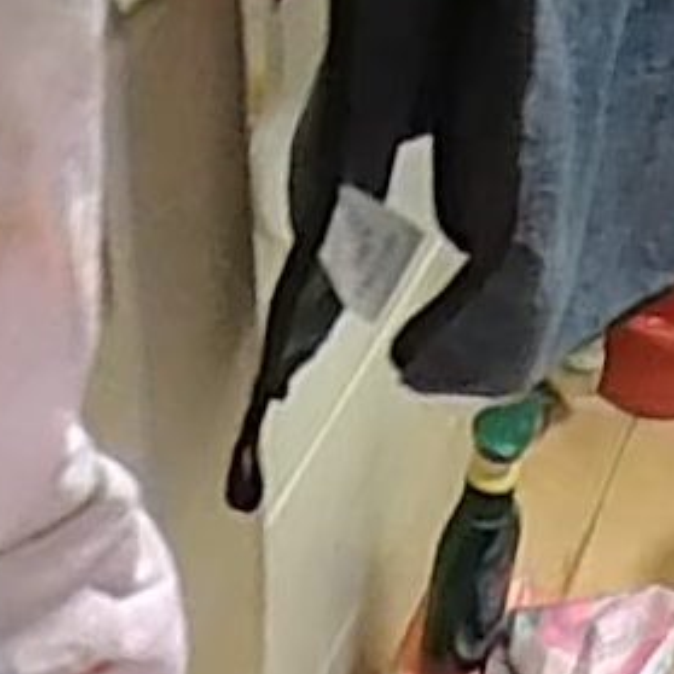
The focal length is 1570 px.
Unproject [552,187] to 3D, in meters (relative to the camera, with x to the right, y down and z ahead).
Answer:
(0.053, -0.037, 0.388)

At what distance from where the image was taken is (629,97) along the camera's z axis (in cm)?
45.8

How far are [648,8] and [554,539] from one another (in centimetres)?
125.3

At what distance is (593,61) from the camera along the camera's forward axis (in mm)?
434

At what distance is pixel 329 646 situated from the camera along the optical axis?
1230 mm

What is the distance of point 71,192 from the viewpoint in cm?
26.8

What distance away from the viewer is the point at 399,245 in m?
0.431

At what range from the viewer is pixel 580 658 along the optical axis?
1116mm

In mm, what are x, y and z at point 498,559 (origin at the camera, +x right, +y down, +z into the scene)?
(116, 158, 1135)

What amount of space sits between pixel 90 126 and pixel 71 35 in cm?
1.8

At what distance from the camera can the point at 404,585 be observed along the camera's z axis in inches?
48.83

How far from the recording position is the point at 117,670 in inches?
15.15

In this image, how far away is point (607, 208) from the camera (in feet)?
1.581

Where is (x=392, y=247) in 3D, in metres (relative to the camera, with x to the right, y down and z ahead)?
(0.015, -0.025, 0.430)
